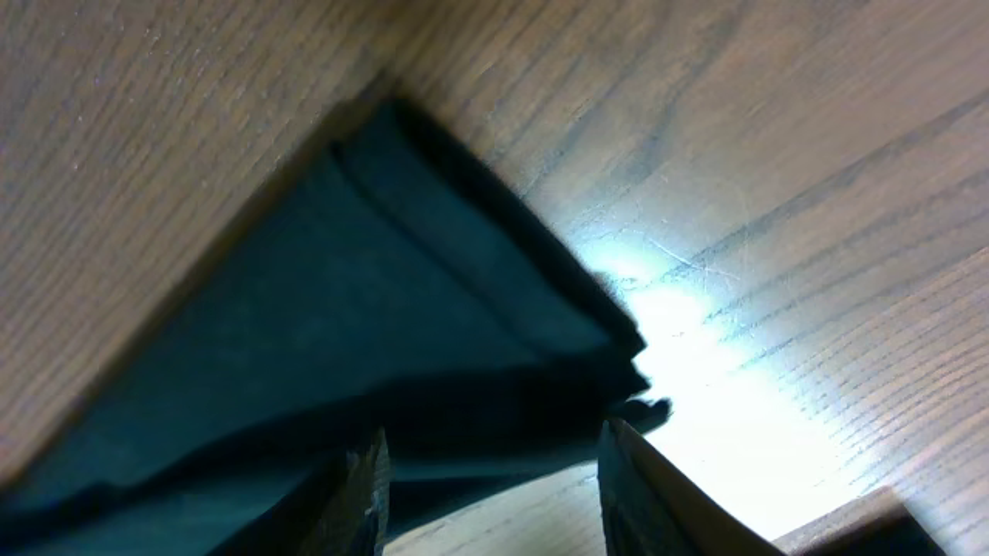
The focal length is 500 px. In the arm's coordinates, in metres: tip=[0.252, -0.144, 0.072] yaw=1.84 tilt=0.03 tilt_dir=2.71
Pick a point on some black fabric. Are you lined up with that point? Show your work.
Black fabric: pixel (399, 314)
Spot straight below the gripper: (486, 281)
Offset right in the image ≈ -0.031 m
Offset up in the image ≈ -0.013 m
Image right, in the arm's axes = (cos(yaw), sin(yaw)) = (cos(1.84), sin(1.84)) = (-0.266, 0.964)
Image up, in the arm's axes = (-sin(yaw), cos(yaw)) = (-0.964, -0.266)
Move = offset right × image right + offset up × image up = -0.031 × (-0.266, 0.964) + (-0.013) × (-0.964, -0.266) = (0.021, -0.026) m
Target = tip + move = (0.252, -0.144) + (0.021, -0.026) = (0.273, -0.170) m
Distance to move = √(0.021² + (-0.026)²) = 0.033 m
Lined up (within 0.02 m)? 0.033 ≥ 0.02, so no
